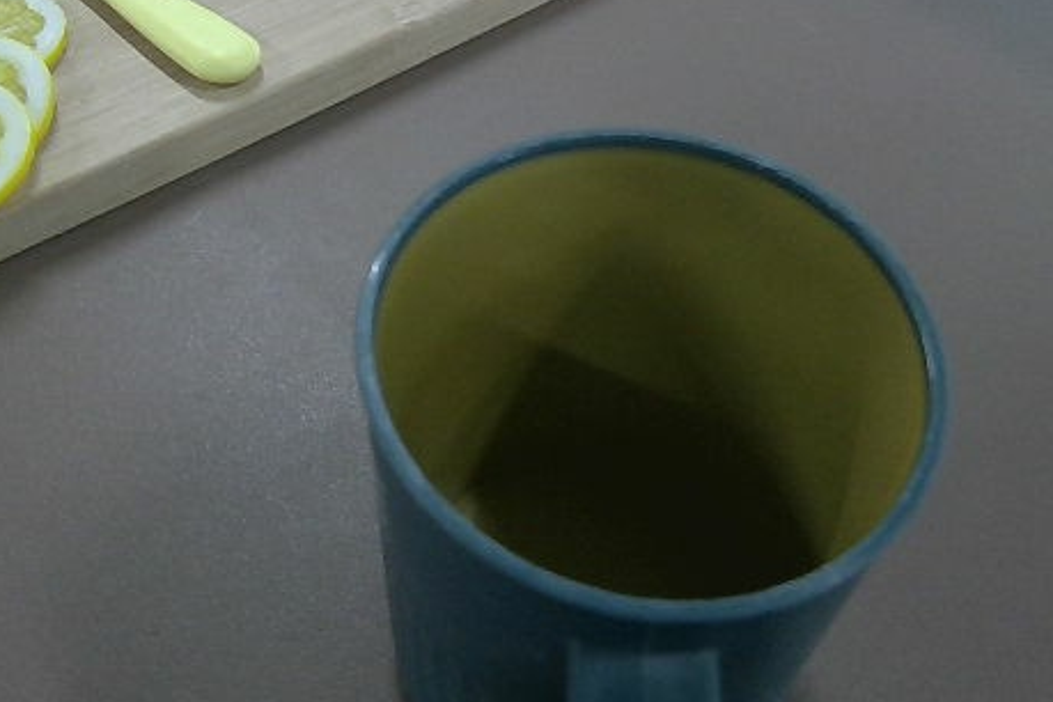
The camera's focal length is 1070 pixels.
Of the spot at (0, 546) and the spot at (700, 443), the spot at (700, 443) is higher.
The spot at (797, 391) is 6 cm above the table.
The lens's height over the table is 21 cm.
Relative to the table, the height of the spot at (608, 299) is 6 cm.
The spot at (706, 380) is 5 cm above the table.
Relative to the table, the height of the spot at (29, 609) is 0 cm.
